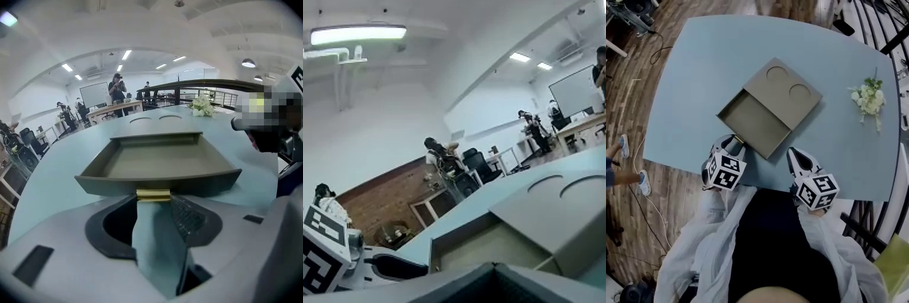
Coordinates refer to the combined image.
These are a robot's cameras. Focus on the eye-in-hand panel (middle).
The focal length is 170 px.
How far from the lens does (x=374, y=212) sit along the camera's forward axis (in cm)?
266.5

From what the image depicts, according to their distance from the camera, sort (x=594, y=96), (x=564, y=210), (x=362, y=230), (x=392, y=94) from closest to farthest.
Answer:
(x=564, y=210) → (x=594, y=96) → (x=362, y=230) → (x=392, y=94)

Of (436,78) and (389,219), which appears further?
(436,78)

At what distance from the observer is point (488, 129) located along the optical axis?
4.585 meters

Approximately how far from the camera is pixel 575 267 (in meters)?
0.117

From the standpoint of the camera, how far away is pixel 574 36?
4358mm

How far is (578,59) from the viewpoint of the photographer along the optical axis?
467.2 cm

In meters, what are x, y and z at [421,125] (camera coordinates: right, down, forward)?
(-0.677, -0.541, 3.577)

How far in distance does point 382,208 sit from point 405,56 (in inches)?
111.52

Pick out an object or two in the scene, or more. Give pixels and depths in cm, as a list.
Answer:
- drawer [468, 243]: 31.4 cm

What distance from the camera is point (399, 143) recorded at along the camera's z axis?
10.565ft

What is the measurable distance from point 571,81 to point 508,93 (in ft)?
8.094

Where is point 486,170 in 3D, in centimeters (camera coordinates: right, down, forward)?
(67.6, 38.8, 357.2)

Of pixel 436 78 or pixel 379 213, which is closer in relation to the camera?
pixel 379 213

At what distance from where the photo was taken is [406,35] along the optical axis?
2.633 metres

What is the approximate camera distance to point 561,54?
4.977m

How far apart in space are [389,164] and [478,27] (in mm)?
2727

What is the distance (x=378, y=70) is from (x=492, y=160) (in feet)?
9.610
